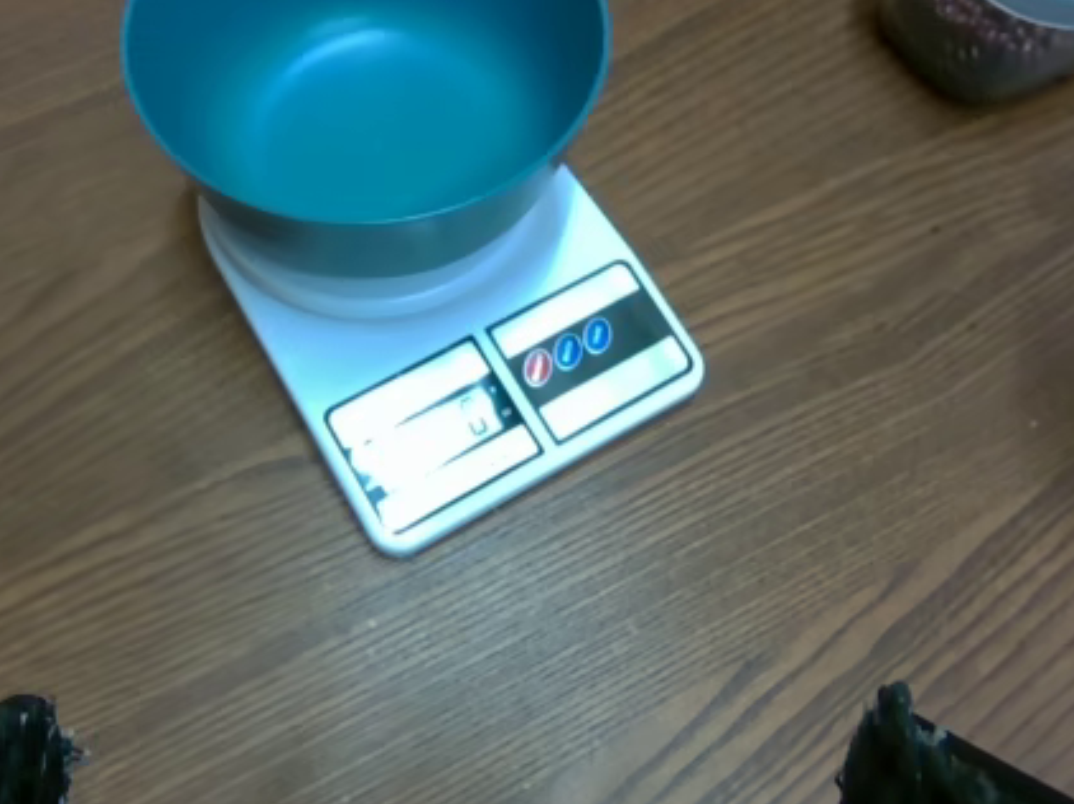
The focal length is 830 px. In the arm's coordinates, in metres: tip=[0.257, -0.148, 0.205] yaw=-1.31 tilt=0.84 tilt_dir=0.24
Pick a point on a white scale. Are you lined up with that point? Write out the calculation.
White scale: pixel (469, 372)
Where the gripper would land if it went straight down: (448, 773)
Offset right in the image ≈ 0.005 m
Offset up in the image ≈ 0.147 m
Image right, in the arm's axes = (cos(yaw), sin(yaw)) = (cos(-1.31), sin(-1.31)) = (0.258, -0.966)
Image up, in the arm's axes = (-sin(yaw), cos(yaw)) = (0.966, 0.258)
Move = offset right × image right + offset up × image up = 0.005 × (0.258, -0.966) + 0.147 × (0.966, 0.258) = (0.143, 0.033) m
New position = tip + move = (0.257, -0.148) + (0.143, 0.033) = (0.400, -0.115) m
Distance to move = √(0.143² + 0.033²) = 0.147 m
Lined up (within 0.02 m)? 0.147 ≥ 0.02, so no
